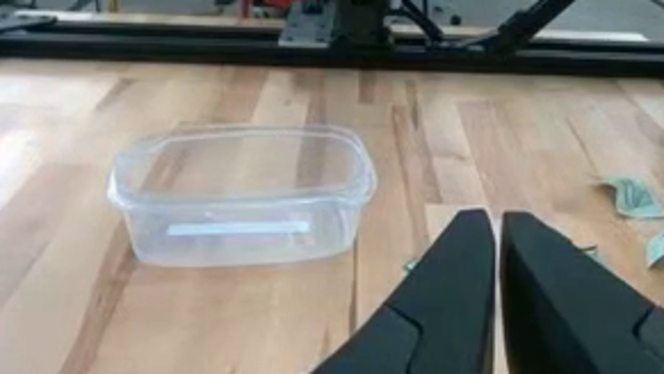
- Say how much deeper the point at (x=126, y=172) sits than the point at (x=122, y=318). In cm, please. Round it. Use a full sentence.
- Relative to the point at (x=122, y=318), the point at (x=126, y=172) is further back by 12 cm.
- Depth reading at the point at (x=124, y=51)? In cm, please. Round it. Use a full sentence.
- Along the camera's viewing axis, the point at (x=124, y=51) is 70 cm out.
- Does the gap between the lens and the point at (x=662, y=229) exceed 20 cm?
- yes
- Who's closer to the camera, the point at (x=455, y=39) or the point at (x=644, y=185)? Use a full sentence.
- The nearer to the camera, of the point at (x=455, y=39) and the point at (x=644, y=185), is the point at (x=644, y=185).
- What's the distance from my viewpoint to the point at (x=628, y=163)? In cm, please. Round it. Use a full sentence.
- Looking through the camera, the point at (x=628, y=163) is about 53 cm away.
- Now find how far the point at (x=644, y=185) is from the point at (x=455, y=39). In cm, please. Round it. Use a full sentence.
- The Euclidean distance from the point at (x=455, y=39) to the point at (x=644, y=185) measures 30 cm.
